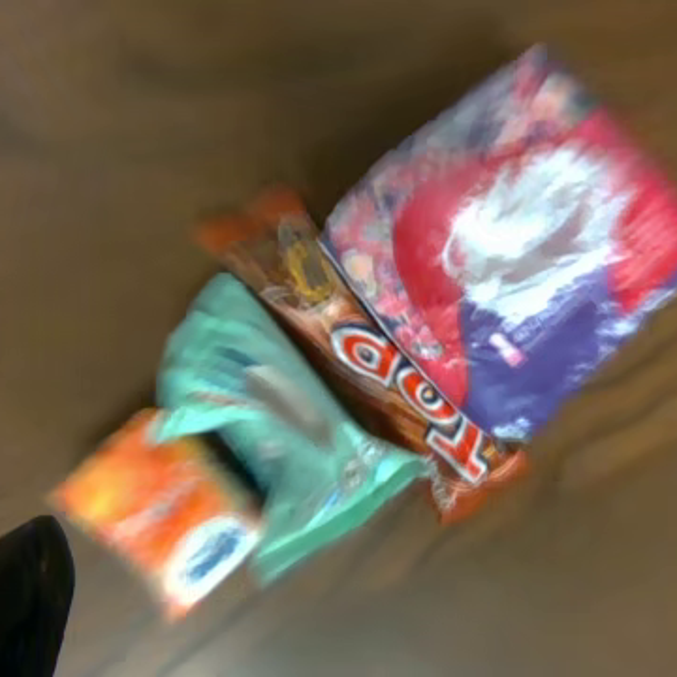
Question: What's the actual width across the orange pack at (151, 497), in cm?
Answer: Maybe 5.0 centimetres.

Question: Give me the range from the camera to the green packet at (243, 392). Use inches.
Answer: 9.7 inches, roughly.

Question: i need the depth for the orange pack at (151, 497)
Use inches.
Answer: I'd estimate 9.6 inches.

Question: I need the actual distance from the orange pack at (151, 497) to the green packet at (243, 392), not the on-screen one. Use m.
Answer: It comes to 0.056 metres.

